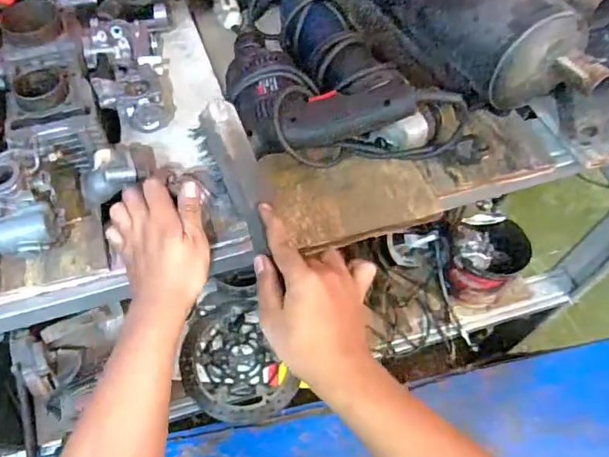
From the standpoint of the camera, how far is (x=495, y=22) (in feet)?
1.731

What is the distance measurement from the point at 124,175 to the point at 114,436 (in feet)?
0.855

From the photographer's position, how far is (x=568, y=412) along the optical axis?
1.063 m

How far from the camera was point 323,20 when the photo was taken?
60.9 centimetres

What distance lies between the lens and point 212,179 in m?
0.501

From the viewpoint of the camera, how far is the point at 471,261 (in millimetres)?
1008

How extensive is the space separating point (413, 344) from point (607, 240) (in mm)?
418

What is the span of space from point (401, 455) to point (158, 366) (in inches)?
8.03

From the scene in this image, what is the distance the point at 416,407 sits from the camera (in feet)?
1.358

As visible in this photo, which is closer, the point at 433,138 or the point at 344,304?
the point at 344,304

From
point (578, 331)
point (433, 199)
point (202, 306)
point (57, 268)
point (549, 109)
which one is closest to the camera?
point (57, 268)

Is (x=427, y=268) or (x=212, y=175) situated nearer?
(x=212, y=175)

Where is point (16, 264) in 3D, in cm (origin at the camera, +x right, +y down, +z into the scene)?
(-30.1, 3.7, 49.7)

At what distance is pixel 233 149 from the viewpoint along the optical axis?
47.6cm

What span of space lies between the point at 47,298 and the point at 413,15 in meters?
0.523

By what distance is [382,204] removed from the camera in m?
0.555

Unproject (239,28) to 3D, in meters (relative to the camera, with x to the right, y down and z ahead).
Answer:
(-0.093, -0.283, 0.706)

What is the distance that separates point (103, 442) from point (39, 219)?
0.723 ft

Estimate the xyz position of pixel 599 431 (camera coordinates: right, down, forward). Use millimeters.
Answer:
(558, 388, 1047)

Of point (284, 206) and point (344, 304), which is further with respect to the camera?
point (284, 206)

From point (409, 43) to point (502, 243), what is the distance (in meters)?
0.598

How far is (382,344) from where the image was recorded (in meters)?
1.064

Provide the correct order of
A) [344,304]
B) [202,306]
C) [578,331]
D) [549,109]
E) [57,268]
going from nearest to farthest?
[344,304], [57,268], [549,109], [202,306], [578,331]
